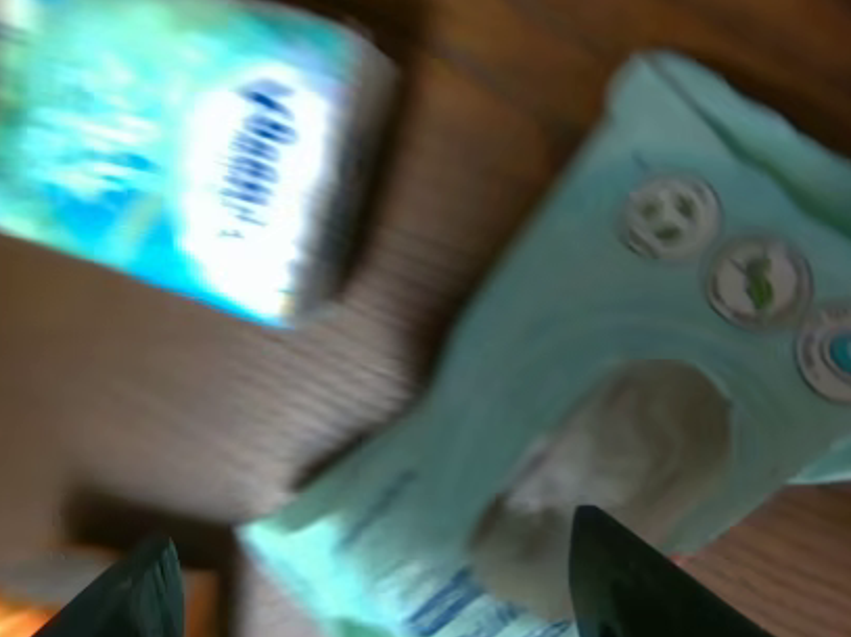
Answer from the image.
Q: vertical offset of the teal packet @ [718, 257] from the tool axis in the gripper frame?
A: Up: 3.9 centimetres.
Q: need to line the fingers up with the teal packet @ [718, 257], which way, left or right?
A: Right.
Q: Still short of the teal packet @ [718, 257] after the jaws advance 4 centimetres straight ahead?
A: No.
